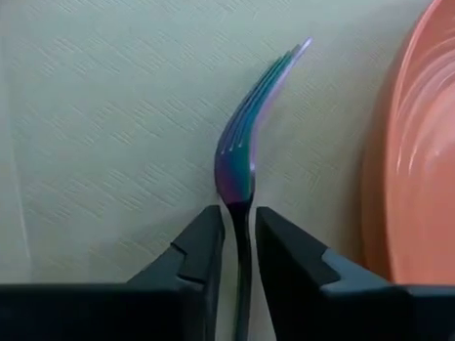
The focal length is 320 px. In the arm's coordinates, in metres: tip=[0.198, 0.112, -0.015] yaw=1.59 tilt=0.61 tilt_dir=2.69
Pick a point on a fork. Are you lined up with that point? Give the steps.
Fork: pixel (237, 170)
Spot straight below the gripper: (245, 223)
Offset right in the picture ≈ -0.005 m
Offset up in the picture ≈ 0.017 m
Picture right, in the arm's axes = (cos(yaw), sin(yaw)) = (cos(1.59), sin(1.59)) = (-0.019, 1.000)
Picture up, in the arm's axes = (-sin(yaw), cos(yaw)) = (-1.000, -0.019)
Move = offset right · picture right + offset up · picture up = -0.005 · (-0.019, 1.000) + 0.017 · (-1.000, -0.019) = (-0.017, -0.005) m
Target = tip + move = (0.198, 0.112) + (-0.017, -0.005) = (0.181, 0.107) m
Distance to move = √((-0.017)² + (-0.005)²) = 0.018 m
Lined up (within 0.02 m)? 0.018 < 0.02, so yes
